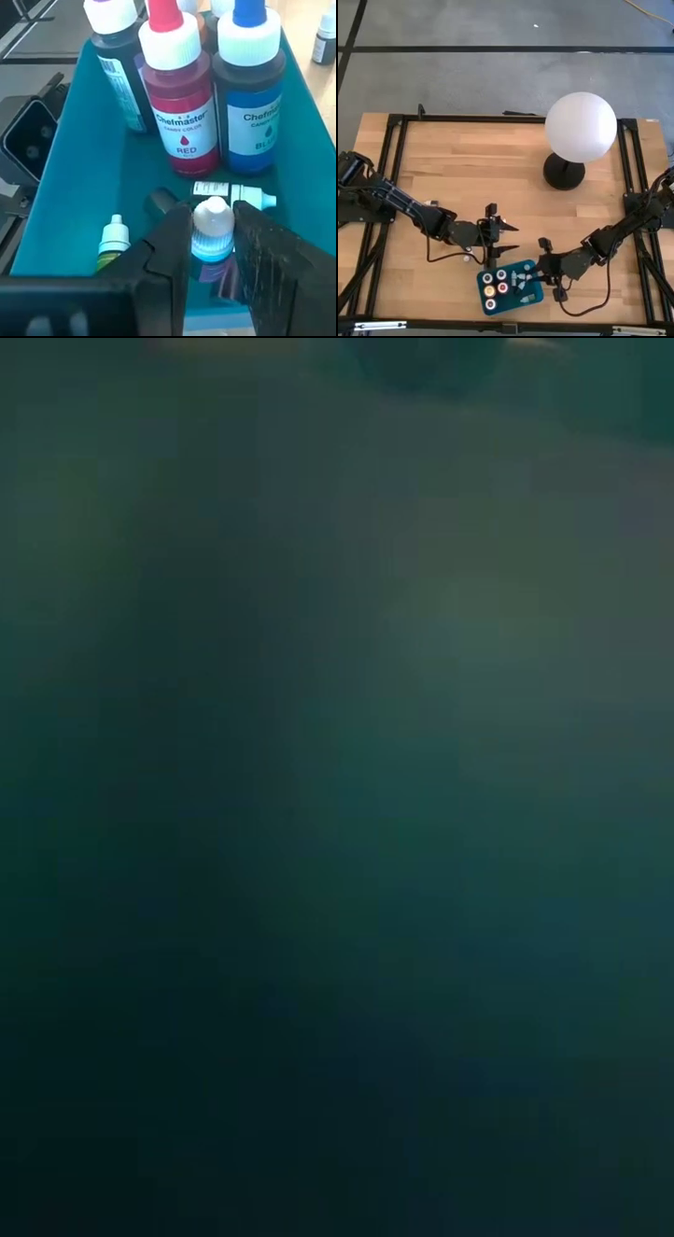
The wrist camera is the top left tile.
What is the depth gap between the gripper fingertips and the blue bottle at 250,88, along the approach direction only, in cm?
About 4.5 centimetres along the axis.

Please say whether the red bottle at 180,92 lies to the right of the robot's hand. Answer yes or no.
No

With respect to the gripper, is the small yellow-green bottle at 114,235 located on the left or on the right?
It's left for the small yellow-green bottle at 114,235.

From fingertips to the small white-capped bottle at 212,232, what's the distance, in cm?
roughly 1.0 centimetres

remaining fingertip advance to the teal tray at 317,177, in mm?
I'd say 29 millimetres.

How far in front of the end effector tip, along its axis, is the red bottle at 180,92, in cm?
Around 5.1 centimetres to go.

